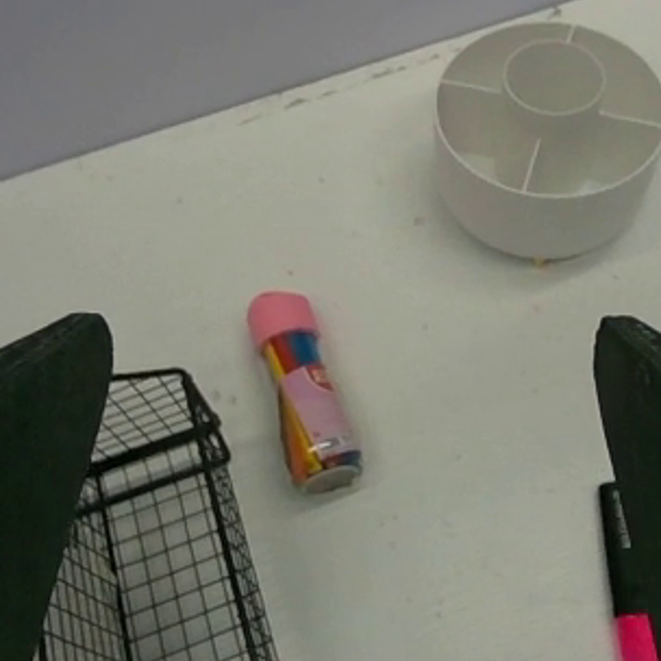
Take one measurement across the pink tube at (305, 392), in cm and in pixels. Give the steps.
Actual size ≈ 12.5 cm
Edges: (277, 293), (332, 487)
Size in pixels = sqrt((332 - 277)^2 + (487 - 293)^2) = 202 px
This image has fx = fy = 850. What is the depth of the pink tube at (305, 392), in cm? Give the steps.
Depth = focal length * actual size / size in pixels = 850 * 12.5 / 202 = 52.6 cm
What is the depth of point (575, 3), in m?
0.716
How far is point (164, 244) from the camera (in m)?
0.609
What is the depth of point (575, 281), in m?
0.570
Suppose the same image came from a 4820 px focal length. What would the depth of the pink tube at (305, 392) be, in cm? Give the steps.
Depth = focal length * actual size / size in pixels = 4820 * 12.5 / 202 = 298.3 cm
